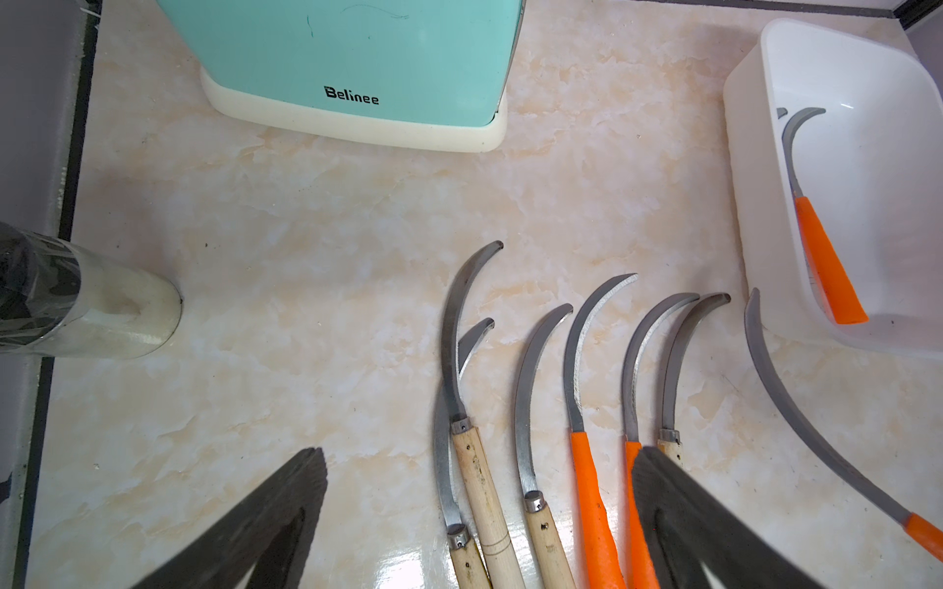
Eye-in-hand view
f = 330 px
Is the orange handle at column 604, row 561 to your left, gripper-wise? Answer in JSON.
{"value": false}
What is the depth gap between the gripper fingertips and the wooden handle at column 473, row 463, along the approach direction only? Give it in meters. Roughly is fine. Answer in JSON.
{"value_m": 0.11}
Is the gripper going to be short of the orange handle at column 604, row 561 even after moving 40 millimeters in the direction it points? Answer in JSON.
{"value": true}
